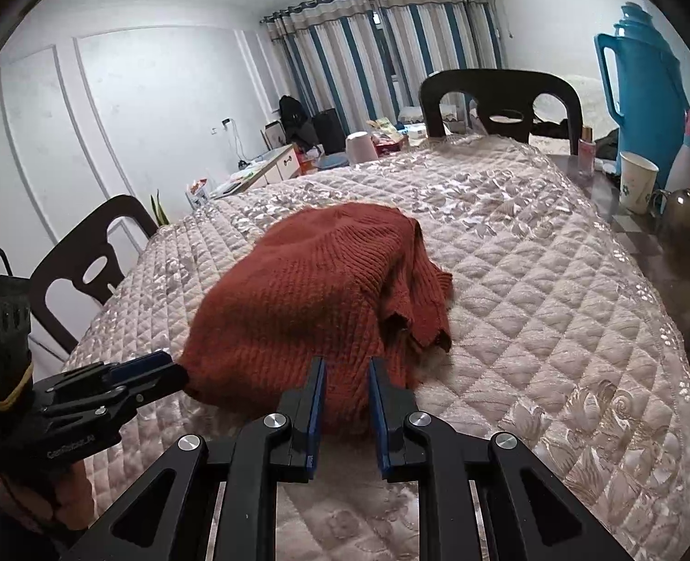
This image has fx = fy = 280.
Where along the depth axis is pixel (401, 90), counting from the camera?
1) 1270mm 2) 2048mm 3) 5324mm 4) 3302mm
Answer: 4
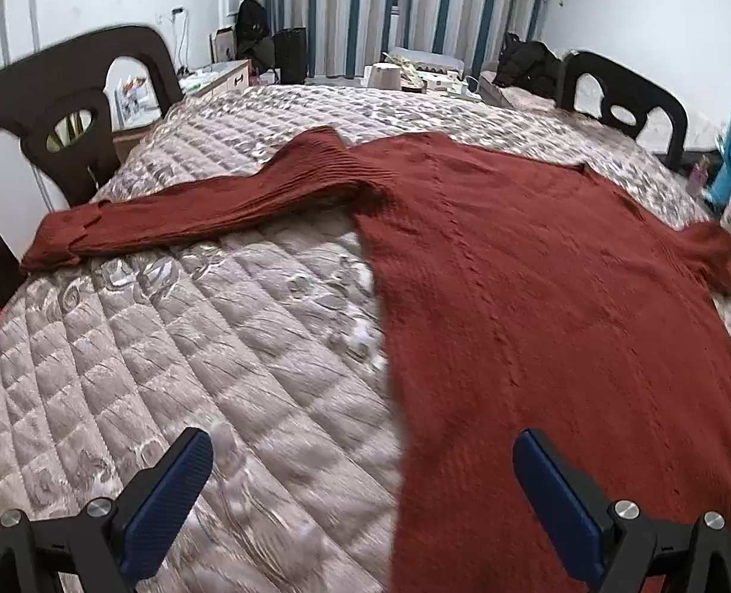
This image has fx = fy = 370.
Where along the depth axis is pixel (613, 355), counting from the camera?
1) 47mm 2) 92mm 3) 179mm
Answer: 3
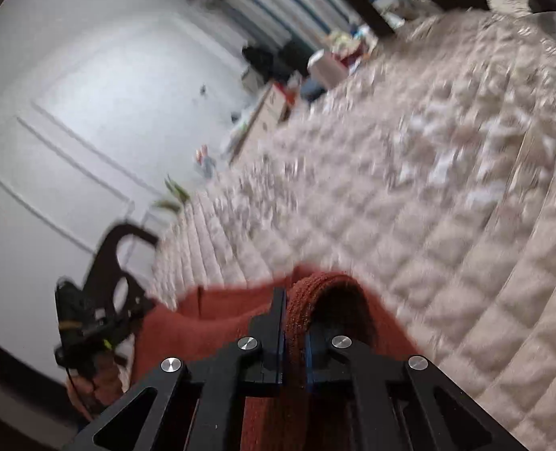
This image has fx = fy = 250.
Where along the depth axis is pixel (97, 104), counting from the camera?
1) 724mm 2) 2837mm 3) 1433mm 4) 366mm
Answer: 3
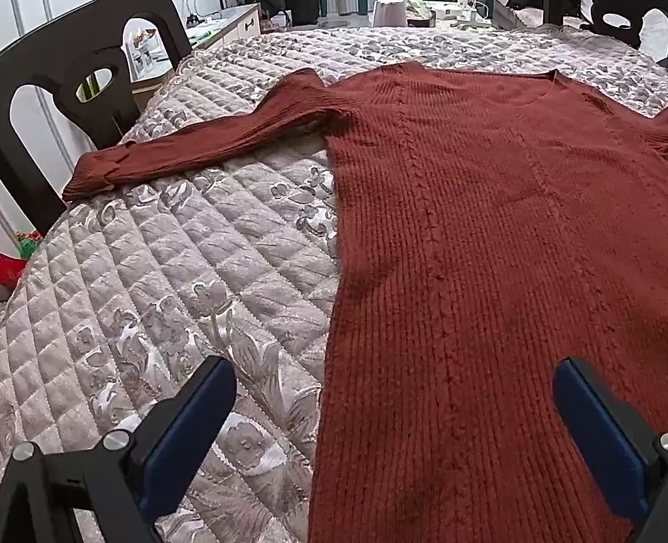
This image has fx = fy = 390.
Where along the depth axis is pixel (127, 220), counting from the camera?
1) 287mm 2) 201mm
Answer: 1
